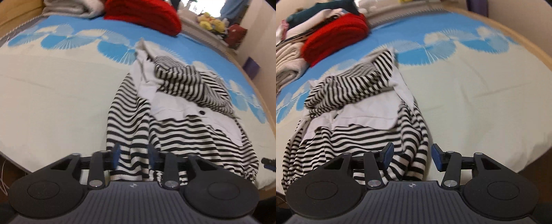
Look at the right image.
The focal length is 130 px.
**Question:** Kindly provide the distance between the blue fan-print bedspread at (474, 96) and point (317, 62).
[A] 194.1 centimetres [B] 65.3 centimetres [C] 112.6 centimetres
**Answer:** C

**Question:** How far away does the blue fan-print bedspread at (474, 96) sit from the point where this was shot?
[A] 18.4 centimetres [B] 44.8 centimetres [C] 28.7 centimetres
**Answer:** C

**Question:** how far point (470, 60) from point (320, 44)
[A] 178.4 centimetres [B] 100.1 centimetres [C] 317.8 centimetres
**Answer:** B

**Question:** the depth at point (509, 164)?
[A] 18.0 centimetres [B] 37.8 centimetres [C] 79.3 centimetres [D] 166.5 centimetres
**Answer:** A

**Question:** Of point (323, 32) and point (317, 62), which lies nearer to the camera?
[A] point (317, 62) [B] point (323, 32)
**Answer:** B

